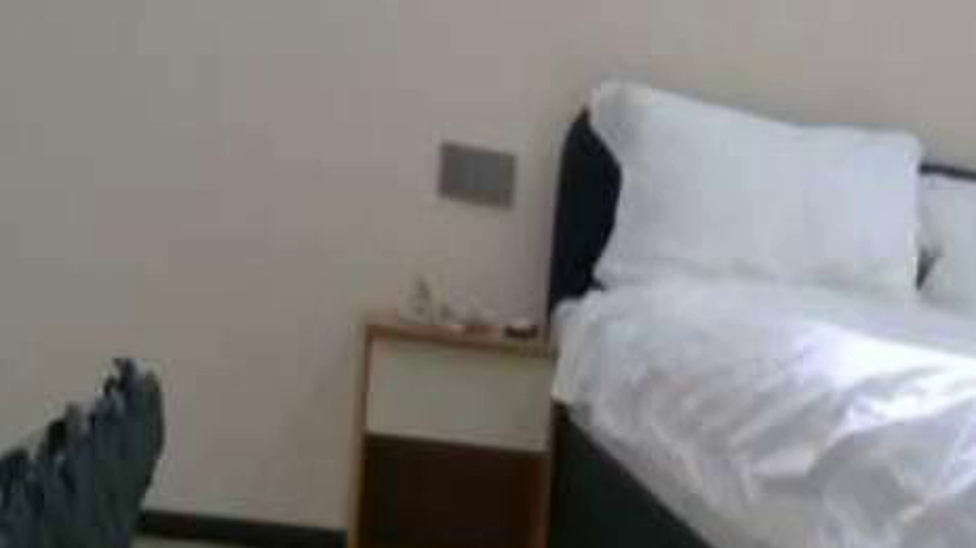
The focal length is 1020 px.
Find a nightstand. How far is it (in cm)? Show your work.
Pixel: (447, 538)
Edge pixels: (355, 460), (549, 476)
Size in the image = sqrt((549 - 355)**2 + (476 - 460)**2) = 195 px
Physical size ~ 39.6 cm
Depth = focal length * physical size / size in the image = 1020 * 39.6 / 195 = 207.1 cm
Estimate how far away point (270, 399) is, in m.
2.257
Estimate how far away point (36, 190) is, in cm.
212.7
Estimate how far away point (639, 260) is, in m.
2.114
